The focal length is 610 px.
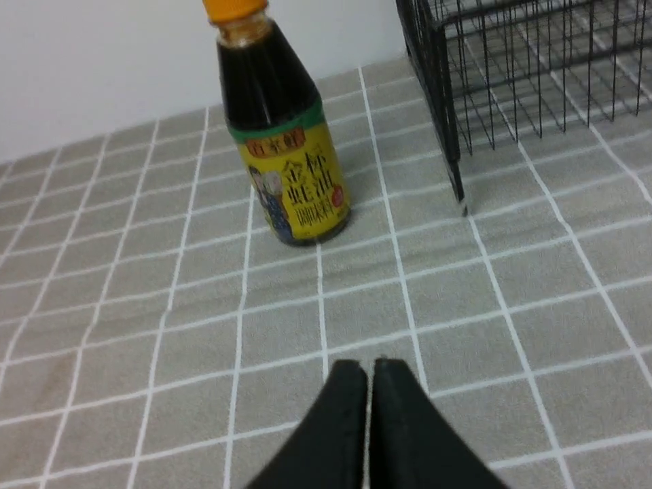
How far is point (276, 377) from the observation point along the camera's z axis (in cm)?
31.6

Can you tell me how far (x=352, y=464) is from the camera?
0.259ft

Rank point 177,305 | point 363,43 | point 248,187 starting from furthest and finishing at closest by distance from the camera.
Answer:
point 363,43 → point 248,187 → point 177,305

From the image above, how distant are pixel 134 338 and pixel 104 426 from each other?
0.196 feet

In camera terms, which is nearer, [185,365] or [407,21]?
[185,365]

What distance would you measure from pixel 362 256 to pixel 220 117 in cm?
25.6

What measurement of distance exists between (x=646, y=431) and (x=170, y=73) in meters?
0.48

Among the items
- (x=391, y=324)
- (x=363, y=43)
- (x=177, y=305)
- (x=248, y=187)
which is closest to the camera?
(x=391, y=324)

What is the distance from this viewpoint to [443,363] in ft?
0.97

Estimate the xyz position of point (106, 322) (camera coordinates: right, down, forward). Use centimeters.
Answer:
(-13.4, 4.8, 38.5)

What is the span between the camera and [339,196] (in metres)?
0.38

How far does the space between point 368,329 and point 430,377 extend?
48 millimetres

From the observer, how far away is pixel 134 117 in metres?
0.59

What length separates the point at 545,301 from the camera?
306 mm

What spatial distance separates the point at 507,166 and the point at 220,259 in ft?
0.65

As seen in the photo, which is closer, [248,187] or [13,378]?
[13,378]

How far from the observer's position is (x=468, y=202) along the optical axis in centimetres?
38.0

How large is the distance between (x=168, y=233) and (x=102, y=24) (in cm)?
21.4

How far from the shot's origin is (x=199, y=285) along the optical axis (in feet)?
1.28

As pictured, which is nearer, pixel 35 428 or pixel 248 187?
pixel 35 428

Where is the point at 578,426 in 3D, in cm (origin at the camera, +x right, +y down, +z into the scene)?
(10.6, 7.6, 25.2)

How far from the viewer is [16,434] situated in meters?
0.33

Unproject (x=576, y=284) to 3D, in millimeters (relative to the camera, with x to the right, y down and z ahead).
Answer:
(128, 21, 308)
